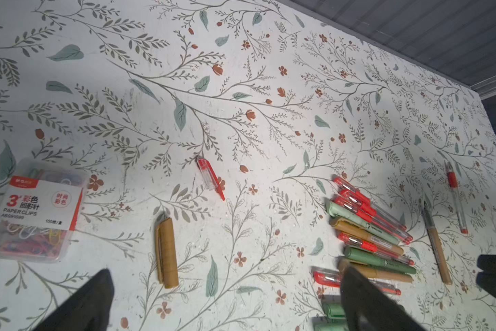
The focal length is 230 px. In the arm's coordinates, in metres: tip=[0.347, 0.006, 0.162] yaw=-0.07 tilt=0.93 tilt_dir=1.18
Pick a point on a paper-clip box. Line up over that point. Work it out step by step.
Paper-clip box: at (36, 211)
Where the gripper would land: (167, 264)
Offset right in the picture ≈ -0.105 m
Offset up in the picture ≈ 0.036 m
Picture right, in the arm's axes = (cos(yaw), sin(yaw)) = (cos(-0.07), sin(-0.07)) = (0.998, -0.070)
Picture up, in the arm's axes = (-sin(yaw), cos(yaw)) = (0.070, 0.998)
Move = offset right * picture right + offset up * picture up = -0.105 * (0.998, -0.070) + 0.036 * (0.070, 0.998) = (-0.102, 0.043) m
Target = tip + move = (0.347, 0.006) + (-0.102, 0.043) = (0.245, 0.049) m
Distance to move = sqrt((-0.102)^2 + 0.043^2) = 0.111 m
Lined up before moving (within 0.02 m)? 0.111 >= 0.02, so no
